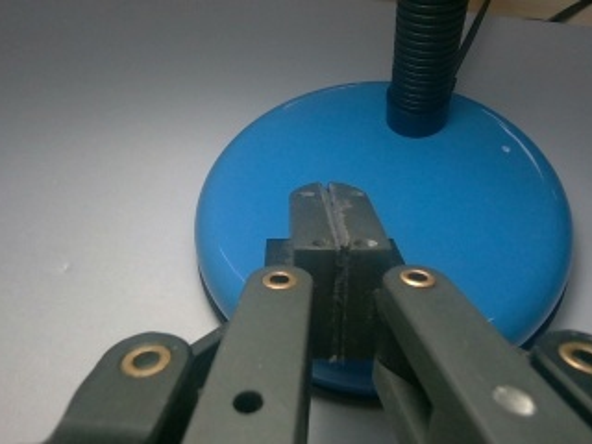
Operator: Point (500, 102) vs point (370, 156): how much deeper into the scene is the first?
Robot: Roughly 45 millimetres farther from the camera.
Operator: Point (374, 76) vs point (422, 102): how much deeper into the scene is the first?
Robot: Roughly 78 millimetres farther from the camera.
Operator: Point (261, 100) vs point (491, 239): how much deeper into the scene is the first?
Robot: Roughly 96 millimetres farther from the camera.
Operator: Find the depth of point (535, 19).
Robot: Maybe 246 millimetres.
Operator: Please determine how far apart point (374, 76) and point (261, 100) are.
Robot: Somewhere around 66 millimetres.
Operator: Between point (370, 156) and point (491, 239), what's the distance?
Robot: I'd say 53 millimetres.
